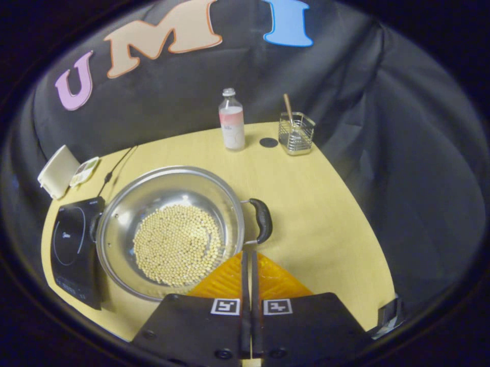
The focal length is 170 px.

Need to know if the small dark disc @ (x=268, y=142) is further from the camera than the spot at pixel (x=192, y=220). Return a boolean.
True
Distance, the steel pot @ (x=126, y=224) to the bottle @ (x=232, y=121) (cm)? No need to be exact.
About 37 centimetres
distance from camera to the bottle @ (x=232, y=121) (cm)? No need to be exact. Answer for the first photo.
About 39 centimetres
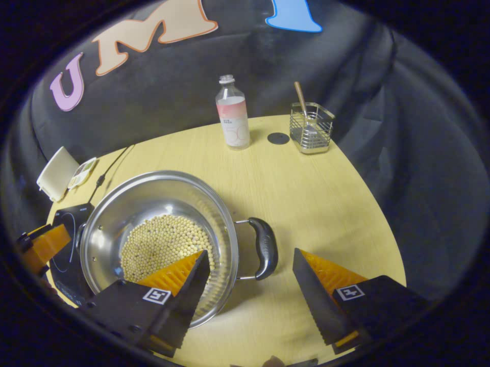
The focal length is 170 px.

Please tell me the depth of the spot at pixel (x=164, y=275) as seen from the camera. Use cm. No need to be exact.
About 9 centimetres
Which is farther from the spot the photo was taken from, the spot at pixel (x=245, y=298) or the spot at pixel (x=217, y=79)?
The spot at pixel (x=217, y=79)
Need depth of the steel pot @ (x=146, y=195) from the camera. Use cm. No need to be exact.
About 27 centimetres
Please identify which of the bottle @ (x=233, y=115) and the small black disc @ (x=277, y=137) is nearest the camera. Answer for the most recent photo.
The bottle
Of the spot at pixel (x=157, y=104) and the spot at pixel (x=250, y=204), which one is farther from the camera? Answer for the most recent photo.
The spot at pixel (x=157, y=104)
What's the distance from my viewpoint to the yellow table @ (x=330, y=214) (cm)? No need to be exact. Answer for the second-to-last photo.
About 31 centimetres
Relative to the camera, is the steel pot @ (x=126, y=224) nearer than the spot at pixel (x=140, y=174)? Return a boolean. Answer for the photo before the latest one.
True
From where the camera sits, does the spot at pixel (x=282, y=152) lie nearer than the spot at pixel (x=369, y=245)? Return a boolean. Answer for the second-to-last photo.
False
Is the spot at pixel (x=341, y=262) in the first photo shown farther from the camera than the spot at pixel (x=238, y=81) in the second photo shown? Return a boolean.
False
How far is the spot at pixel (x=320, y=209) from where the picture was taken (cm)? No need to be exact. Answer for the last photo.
About 26 centimetres
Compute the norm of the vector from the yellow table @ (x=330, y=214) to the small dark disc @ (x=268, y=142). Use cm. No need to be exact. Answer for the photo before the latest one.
About 31 centimetres
